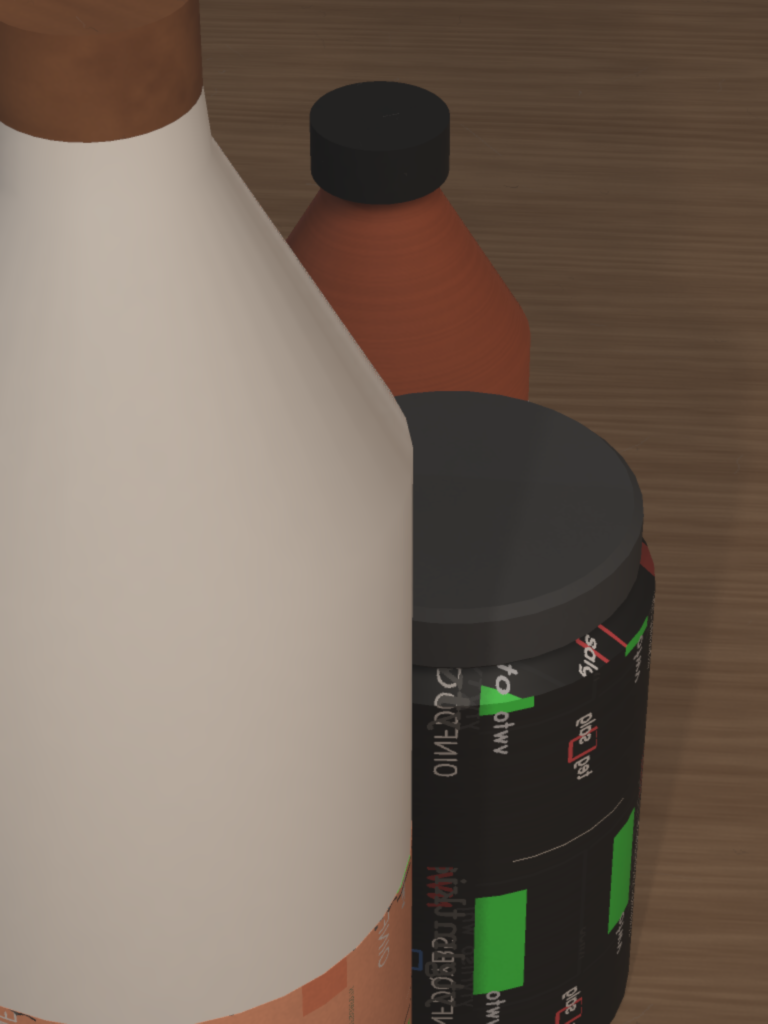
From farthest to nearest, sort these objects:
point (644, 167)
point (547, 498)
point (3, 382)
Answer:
point (644, 167), point (547, 498), point (3, 382)

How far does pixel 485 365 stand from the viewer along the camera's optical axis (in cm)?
62.6

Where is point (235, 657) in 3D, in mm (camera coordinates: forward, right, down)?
(404, -21, 20)

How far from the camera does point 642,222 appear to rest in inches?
36.40

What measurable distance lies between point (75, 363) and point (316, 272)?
0.764 ft

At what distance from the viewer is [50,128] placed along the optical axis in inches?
15.00

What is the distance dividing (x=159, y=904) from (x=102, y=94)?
0.407 feet

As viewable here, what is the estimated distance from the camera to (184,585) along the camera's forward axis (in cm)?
39.7

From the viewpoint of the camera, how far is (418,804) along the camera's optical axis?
0.57 m

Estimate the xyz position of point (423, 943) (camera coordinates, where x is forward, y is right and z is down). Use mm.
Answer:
(598, 8, 90)

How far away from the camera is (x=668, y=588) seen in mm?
776

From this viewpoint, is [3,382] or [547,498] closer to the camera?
[3,382]

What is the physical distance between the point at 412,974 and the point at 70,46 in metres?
0.28

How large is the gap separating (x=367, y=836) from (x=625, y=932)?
200 millimetres

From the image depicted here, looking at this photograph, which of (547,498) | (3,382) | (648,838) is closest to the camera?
(3,382)

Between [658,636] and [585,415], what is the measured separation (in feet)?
0.33

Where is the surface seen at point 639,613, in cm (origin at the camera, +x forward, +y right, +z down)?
(57.8, 5.1, 2.0)

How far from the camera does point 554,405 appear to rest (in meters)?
0.84

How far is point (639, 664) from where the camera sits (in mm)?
583

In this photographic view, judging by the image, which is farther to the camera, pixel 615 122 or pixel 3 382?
pixel 615 122

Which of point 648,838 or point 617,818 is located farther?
point 648,838

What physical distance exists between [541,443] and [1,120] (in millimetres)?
226

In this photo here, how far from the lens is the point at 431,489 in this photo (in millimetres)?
580
